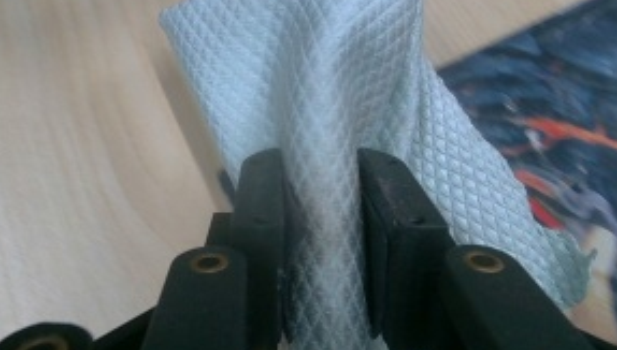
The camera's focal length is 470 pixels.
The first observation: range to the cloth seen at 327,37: 0.082 meters.
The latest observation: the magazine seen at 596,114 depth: 0.128 meters.
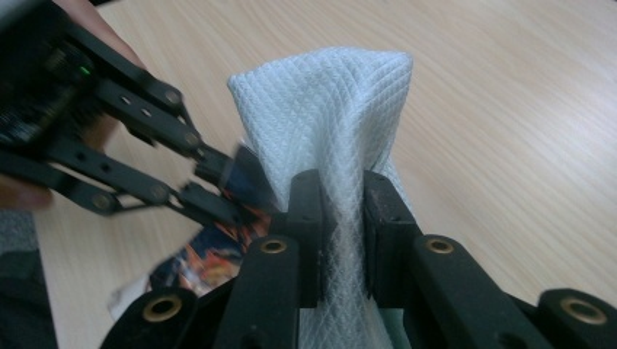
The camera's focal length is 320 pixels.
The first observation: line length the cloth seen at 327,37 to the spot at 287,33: 0.010 meters.
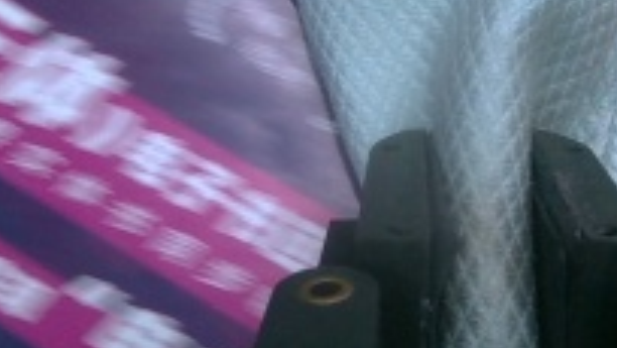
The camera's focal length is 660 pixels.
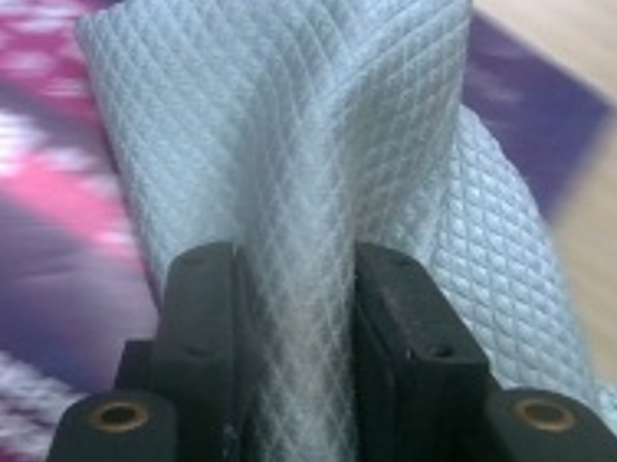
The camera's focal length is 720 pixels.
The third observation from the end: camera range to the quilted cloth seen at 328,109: 0.100 meters.
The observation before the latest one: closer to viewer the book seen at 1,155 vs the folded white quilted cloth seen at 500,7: The folded white quilted cloth.
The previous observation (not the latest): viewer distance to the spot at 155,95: 0.123 meters.
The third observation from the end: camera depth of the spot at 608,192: 0.235 meters.
